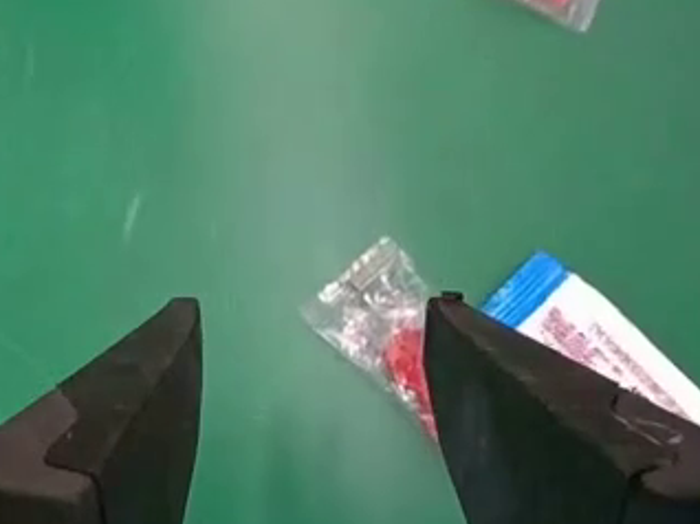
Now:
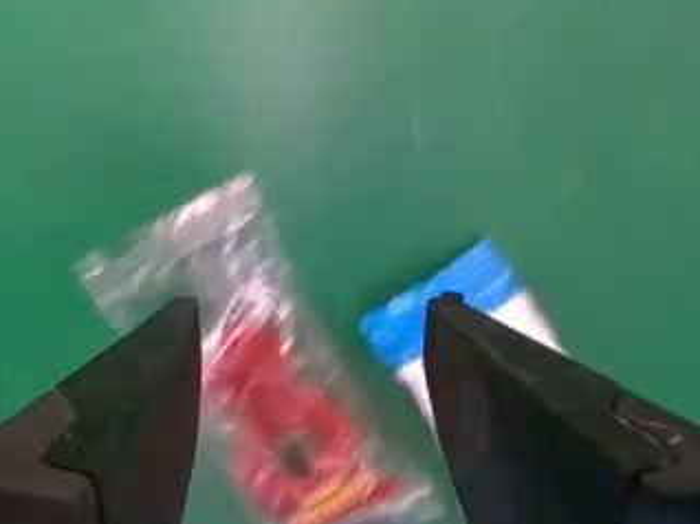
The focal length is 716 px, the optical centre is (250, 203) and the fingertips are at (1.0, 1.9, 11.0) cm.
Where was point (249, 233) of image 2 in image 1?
[395, 269]
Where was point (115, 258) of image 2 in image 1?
[321, 301]
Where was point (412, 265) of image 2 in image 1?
[501, 269]
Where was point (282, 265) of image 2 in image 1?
[419, 283]
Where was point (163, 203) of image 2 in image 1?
[342, 262]
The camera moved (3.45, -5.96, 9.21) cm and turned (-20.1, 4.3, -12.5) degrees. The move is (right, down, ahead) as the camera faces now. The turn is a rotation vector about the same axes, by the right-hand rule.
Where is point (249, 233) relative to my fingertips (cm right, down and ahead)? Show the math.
In image 1: (395, 269)
Lens distortion: small
With the camera's turn undone = (395, 269) rotated by (20.1, -4.3, 12.5) degrees = (352, 41)
Disparity in y = 41 − 233 = -192 px
Pixels from centre = 41 − 203 = -162 px
Depth = (focal length × move down − pixels from centre × move ahead) / disparity = (716 × (-5.96) − (-162) × 9.21) / (-192) = (-4267.36 − (-1492.02)) / (-192) = -2775.34 / (-192) = 14.5 cm
Right of the camera = (x − centre x) × depth / focal length = (249 − 250) × 14.5 / 716 = 0.0 cm
Down from the camera = (y − centre y) × depth / focal length = (233 − 203) × 14.5 / 716 = 0.6 cm
Offset = (right, down, depth) − fingertips = (0.0, 0.6, 14.5) − (1.0, 1.9, 11.0) = (-1.0, -1.3, 3.5) cm
Between the fingers? no
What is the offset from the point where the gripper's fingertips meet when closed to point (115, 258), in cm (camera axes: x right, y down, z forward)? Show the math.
In image 1: (321, 301)
Lens distortion: small
With the camera's turn undone = (321, 301) rotated by (20.1, -4.3, 12.5) degrees = (272, 56)
Disparity in y = 56 − 258 = -202 px
Pixels from centre = 56 − 203 = -147 px
Depth = (focal length × move down − pixels from centre × move ahead) / disparity = (716 × (-5.96) − (-147) × 9.21) / (-202) = (-4267.36 − (-1353.87)) / (-202) = -2913.49 / (-202) = 14.4 cm
Right of the camera = (x − centre x) × depth / focal length = (115 − 250) × 14.4 / 716 = -2.7 cm
Down from the camera = (y − centre y) × depth / focal length = (258 − 203) × 14.4 / 716 = 1.1 cm
Offset = (right, down, depth) − fingertips = (-2.7, 1.1, 14.4) − (1.0, 1.9, 11.0) = (-3.7, -0.8, 3.4) cm
Between the fingers? no
